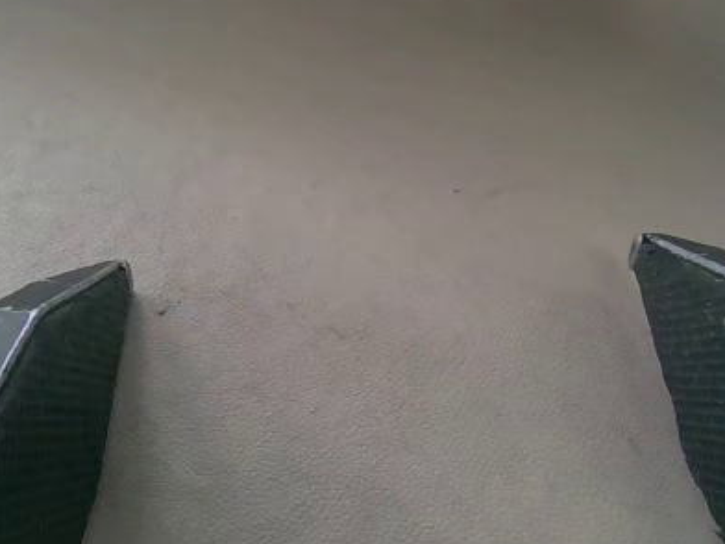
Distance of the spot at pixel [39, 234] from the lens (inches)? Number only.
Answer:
4.6
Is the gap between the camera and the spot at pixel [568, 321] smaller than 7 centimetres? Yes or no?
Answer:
No
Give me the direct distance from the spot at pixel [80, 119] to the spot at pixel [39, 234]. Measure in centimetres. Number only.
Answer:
3.0
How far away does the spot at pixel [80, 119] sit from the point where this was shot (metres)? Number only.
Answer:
0.135
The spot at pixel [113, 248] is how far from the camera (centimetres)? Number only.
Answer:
11.6
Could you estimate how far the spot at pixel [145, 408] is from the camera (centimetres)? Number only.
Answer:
10.1
